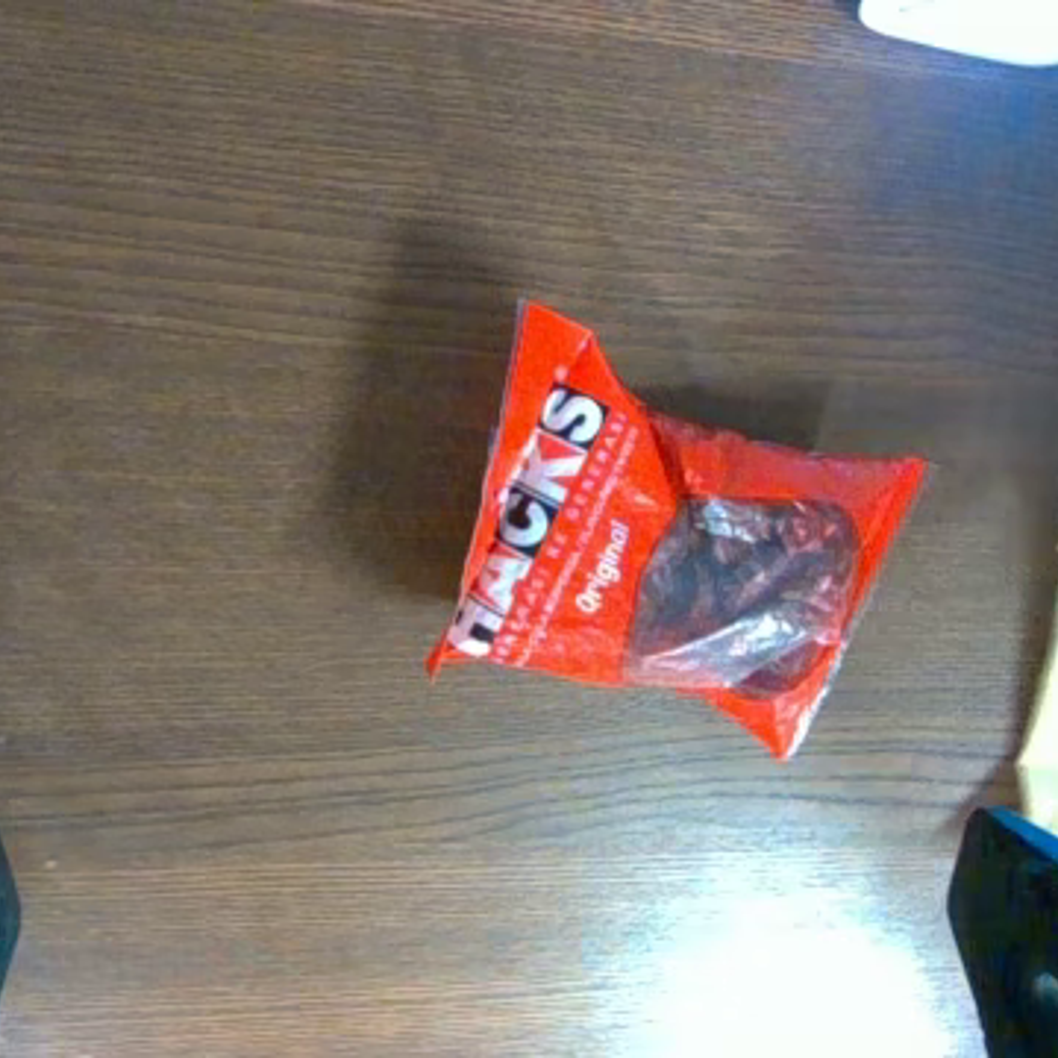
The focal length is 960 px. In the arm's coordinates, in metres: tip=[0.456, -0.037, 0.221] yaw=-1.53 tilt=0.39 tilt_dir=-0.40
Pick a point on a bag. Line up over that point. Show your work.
Bag: at (680, 545)
Where the gripper would land: (368, 561)
Error right in the picture ~ 0.097 m
Error up in the picture ~ 0.008 m
Picture right, in the arm's axes = (cos(yaw), sin(yaw)) = (cos(-1.53), sin(-1.53)) = (0.041, -0.999)
Picture up, in the arm's axes = (-sin(yaw), cos(yaw)) = (0.999, 0.041)
Move = error right * picture right + error up * picture up = 0.097 * (0.041, -0.999) + 0.008 * (0.999, 0.041) = (0.012, -0.097) m
New position = tip + move = (0.456, -0.037) + (0.012, -0.097) = (0.468, -0.134) m
Length of the move = sqrt(0.012**2 + (-0.097)**2) = 0.098 m
Lined up already (within 0.02 m)? 0.098 >= 0.02, so no
